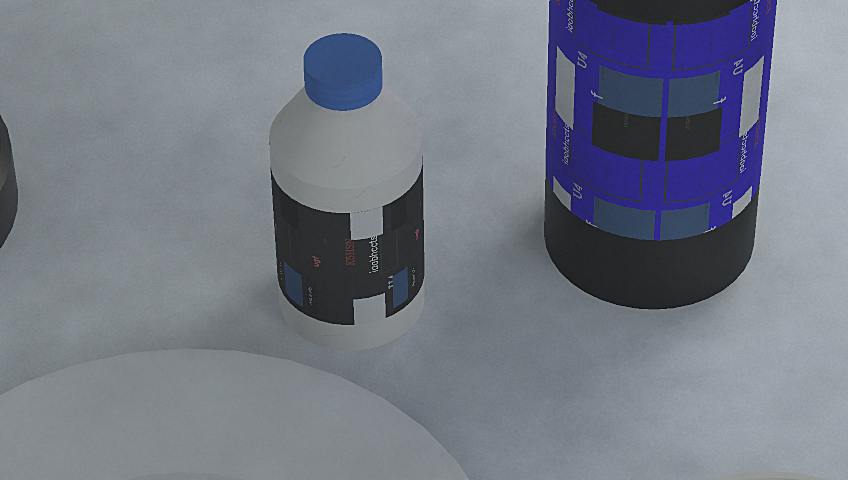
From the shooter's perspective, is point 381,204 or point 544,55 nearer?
point 381,204

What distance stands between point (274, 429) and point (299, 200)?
90mm

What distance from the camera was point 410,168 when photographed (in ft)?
3.84

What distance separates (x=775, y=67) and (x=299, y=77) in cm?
21.1

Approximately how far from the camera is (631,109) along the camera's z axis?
116.2 centimetres

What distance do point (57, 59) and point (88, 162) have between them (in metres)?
0.07

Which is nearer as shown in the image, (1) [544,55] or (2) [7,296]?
(2) [7,296]

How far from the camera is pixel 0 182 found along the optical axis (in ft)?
4.09

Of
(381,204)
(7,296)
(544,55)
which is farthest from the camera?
(544,55)

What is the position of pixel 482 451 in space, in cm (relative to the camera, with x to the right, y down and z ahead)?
(2.3, 8.3, 118.4)

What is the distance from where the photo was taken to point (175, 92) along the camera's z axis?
4.377 feet

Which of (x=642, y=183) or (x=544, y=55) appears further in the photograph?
(x=544, y=55)

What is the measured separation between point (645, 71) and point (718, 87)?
0.03m

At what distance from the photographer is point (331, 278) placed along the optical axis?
1194mm

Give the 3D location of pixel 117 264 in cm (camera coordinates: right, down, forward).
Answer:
(-12.7, 1.0, 125.9)

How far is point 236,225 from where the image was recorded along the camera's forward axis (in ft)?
4.18

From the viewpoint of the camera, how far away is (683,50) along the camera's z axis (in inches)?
44.81

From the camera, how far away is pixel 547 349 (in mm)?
1222

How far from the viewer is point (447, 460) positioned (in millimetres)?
1157

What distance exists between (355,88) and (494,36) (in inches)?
8.85

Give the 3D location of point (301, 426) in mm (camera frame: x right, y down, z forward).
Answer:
(-48, 72, 1178)

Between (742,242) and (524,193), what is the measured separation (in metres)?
0.10

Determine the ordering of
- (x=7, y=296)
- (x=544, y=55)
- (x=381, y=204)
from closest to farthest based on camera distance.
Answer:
(x=381, y=204) → (x=7, y=296) → (x=544, y=55)
